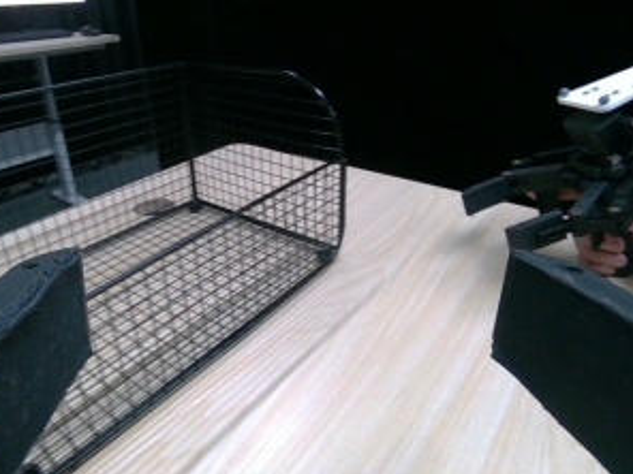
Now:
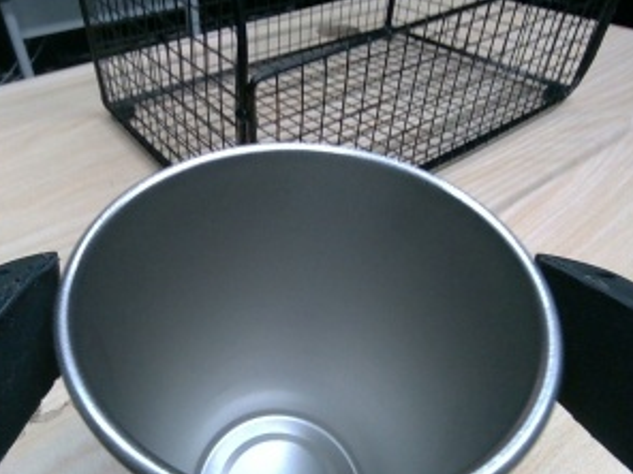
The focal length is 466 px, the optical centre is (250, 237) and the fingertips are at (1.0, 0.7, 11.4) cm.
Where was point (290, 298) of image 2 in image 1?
out of view
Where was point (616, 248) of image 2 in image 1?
[358, 419]
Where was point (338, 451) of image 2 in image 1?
out of view
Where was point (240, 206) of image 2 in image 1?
out of view
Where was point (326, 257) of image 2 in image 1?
out of view
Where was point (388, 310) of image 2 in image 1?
out of view
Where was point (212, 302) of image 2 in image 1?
out of view
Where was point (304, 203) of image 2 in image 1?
out of view
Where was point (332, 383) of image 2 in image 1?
out of view
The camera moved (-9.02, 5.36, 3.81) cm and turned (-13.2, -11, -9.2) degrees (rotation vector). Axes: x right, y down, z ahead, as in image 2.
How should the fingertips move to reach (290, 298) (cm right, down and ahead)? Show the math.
Match in image 1: out of view, so can't triangulate
Estimated depth ≈ 13.2 cm
Right of the camera = (x − centre x) × depth ÷ focal length = (290 − 250) × 13.2 ÷ 466 = 1.1 cm
Down from the camera = (y − centre y) × depth ÷ focal length = (298 − 237) × 13.2 ÷ 466 = 1.7 cm
From the fingertips = (right, down, depth) − fingertips = (1.1, 1.7, 13.2) − (1.0, 0.7, 11.4) = (0.1, 1.0, 1.8) cm
Is that point where the fingertips would close? maybe
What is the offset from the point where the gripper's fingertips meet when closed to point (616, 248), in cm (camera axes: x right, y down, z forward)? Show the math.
Match in image 1: (358, 419)
Lens distortion: small
With the camera's turn undone = (358, 419) rotated by (13.2, 11, 9.2) degrees = (424, 332)
Shift in x = 424 − 616 = -192 px
Pixels from centre = 424 − 250 = 174 px
Depth = (focal length × move right − pixels from centre × move ahead) ÷ shift = (466 × (-9.02) − 174 × 3.81) ÷ (-192) = (-4203.32 − 662.94) ÷ (-192) = -4866.26 ÷ (-192) = 25.3 cm
Right of the camera ≈ 20.1 cm
Down from the camera ≈ 0.6 cm
From the fingertips = (right, down, depth) − fingertips = (20.1, 0.6, 25.3) − (1.0, 0.7, 11.4) = (19.1, -0.1, 13.9) cm
Is that point where the fingertips would close? no
